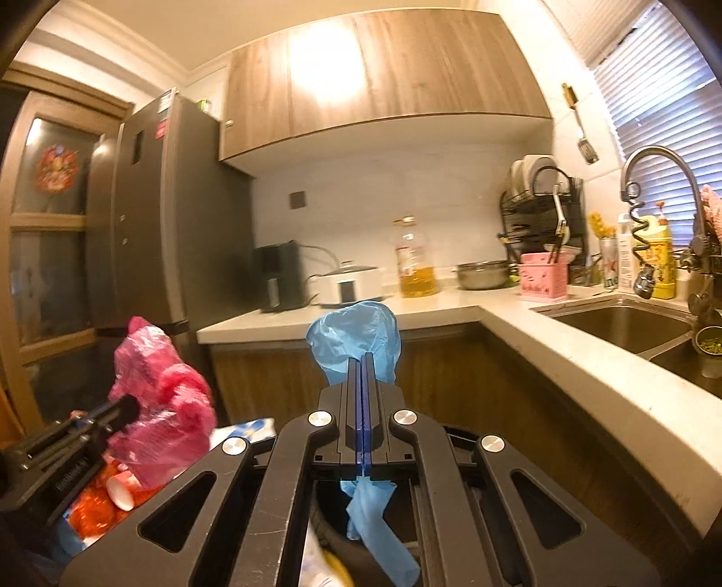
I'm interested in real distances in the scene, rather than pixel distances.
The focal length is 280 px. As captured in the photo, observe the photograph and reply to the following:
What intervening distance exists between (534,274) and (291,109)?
1128 mm

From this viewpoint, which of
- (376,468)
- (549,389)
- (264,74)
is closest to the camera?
(376,468)

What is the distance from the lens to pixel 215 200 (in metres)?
1.076

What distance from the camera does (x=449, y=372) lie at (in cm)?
81.8

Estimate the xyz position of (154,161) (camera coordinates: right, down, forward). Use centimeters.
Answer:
(-76.4, -49.8, 74.2)

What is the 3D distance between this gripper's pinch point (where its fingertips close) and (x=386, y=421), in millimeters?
47

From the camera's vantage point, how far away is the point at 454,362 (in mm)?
813

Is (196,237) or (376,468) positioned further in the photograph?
(196,237)

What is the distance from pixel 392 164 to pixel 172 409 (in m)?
1.411

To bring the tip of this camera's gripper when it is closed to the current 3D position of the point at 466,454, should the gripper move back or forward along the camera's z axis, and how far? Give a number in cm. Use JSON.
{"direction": "back", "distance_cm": 5.8}

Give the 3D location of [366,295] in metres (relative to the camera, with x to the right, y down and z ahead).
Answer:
(0.029, -0.002, 1.092)

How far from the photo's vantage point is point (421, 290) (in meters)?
1.132

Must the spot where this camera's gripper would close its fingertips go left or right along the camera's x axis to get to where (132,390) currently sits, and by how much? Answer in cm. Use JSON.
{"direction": "left", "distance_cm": 15.7}

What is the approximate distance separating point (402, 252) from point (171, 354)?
41.32 inches

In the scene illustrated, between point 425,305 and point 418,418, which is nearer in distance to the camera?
point 418,418

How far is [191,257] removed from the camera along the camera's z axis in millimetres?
916

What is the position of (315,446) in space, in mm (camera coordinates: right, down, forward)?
(-13, 44, 73)

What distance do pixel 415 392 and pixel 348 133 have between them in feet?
3.423

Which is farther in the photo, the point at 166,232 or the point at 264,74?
the point at 264,74

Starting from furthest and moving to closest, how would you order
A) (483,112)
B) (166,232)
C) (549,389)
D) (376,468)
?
1. (483,112)
2. (166,232)
3. (549,389)
4. (376,468)

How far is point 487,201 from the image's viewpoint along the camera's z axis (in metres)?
1.255

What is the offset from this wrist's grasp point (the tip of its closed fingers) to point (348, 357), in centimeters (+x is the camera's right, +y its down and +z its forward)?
(-0.6, -0.7, 0.1)

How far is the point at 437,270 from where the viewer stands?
132.2 cm

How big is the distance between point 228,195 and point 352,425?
1.364 meters

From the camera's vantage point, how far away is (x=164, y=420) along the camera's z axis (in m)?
0.125

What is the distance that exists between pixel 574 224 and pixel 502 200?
1.504ft

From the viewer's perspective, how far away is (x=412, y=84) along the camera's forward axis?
2.982ft
